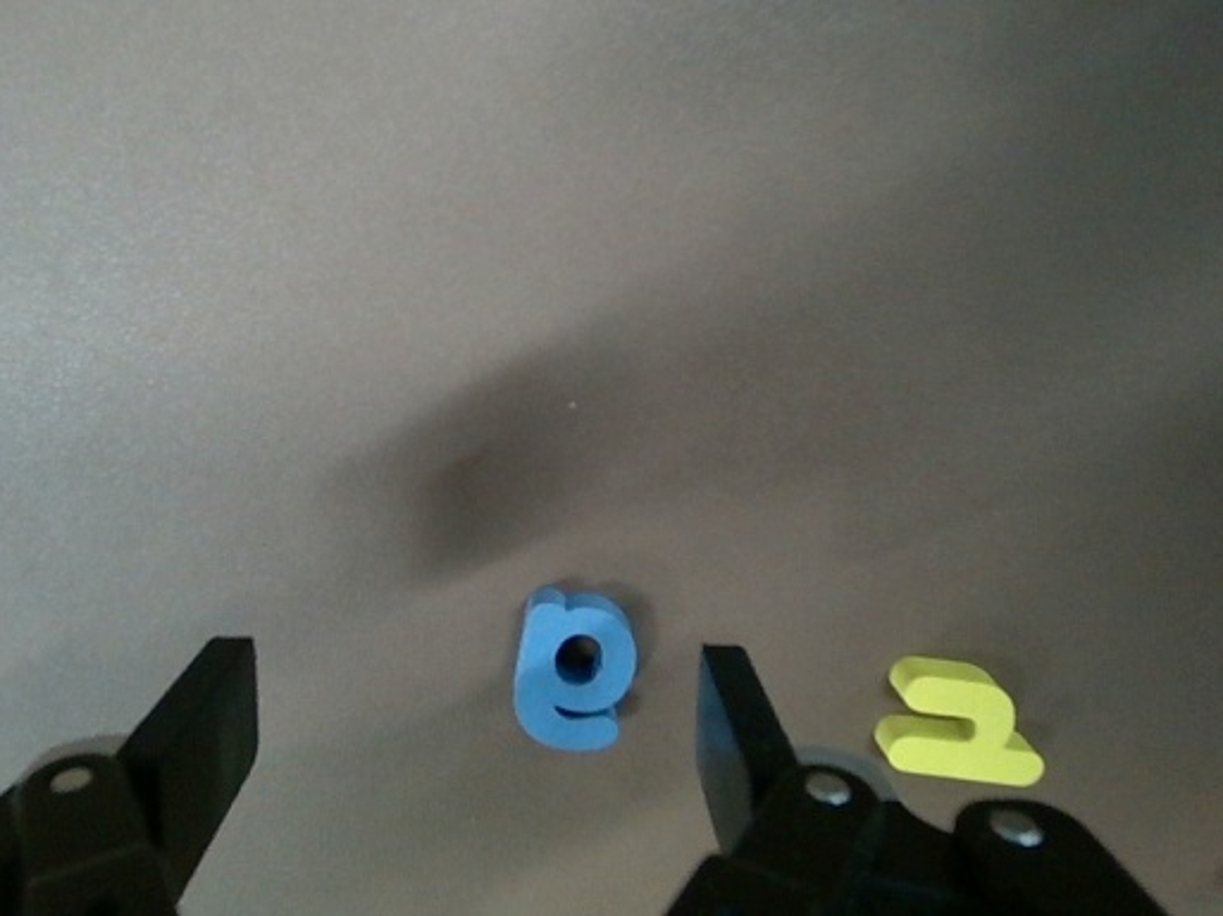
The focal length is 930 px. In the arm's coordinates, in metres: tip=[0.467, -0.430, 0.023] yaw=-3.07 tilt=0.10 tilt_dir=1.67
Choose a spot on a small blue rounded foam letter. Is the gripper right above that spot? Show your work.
Small blue rounded foam letter: pixel (578, 664)
Spot straight below the gripper: (484, 621)
Gap right in the picture ≈ 0.019 m
Gap up in the picture ≈ -0.009 m
Picture right, in the arm's axes = (cos(yaw), sin(yaw)) = (cos(-3.07), sin(-3.07)) = (-0.997, -0.072)
Picture up, in the arm's axes = (-sin(yaw), cos(yaw)) = (0.072, -0.997)
Move = gap right × picture right + gap up × picture up = 0.019 × (-0.997, -0.072) + (-0.009) × (0.072, -0.997) = (-0.020, 0.008) m
New position = tip + move = (0.467, -0.430) + (-0.020, 0.008) = (0.447, -0.422) m
Length of the move = √((-0.020)² + 0.008²) = 0.022 m
Lined up (within 0.02 m)? 0.022 ≥ 0.02, so no
